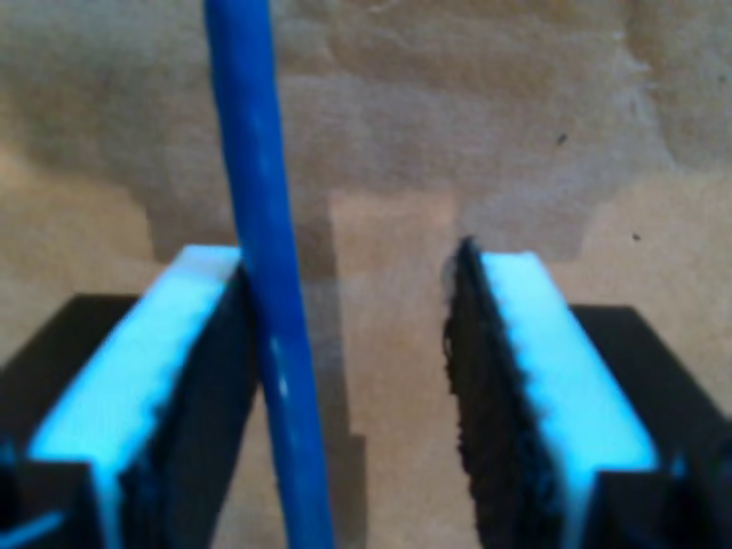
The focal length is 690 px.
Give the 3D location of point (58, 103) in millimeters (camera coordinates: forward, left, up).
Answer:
(107, 48, 26)

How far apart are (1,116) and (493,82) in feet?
0.24

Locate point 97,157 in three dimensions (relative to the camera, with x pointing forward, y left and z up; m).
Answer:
(0.110, 0.043, 0.018)

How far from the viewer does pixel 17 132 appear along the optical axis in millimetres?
109

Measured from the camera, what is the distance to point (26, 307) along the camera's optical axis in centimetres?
12.1

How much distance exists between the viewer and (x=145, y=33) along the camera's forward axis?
0.336ft

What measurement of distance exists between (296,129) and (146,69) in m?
0.02

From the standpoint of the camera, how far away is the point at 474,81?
4.02 inches

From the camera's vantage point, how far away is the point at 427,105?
0.340 ft

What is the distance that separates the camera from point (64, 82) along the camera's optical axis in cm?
10.6

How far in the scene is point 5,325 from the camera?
0.12 metres

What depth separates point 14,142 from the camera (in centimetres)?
10.9

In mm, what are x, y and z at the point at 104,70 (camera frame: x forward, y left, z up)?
(105, 40, 30)

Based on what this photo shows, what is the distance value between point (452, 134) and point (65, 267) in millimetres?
68

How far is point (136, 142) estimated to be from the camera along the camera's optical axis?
10.9cm
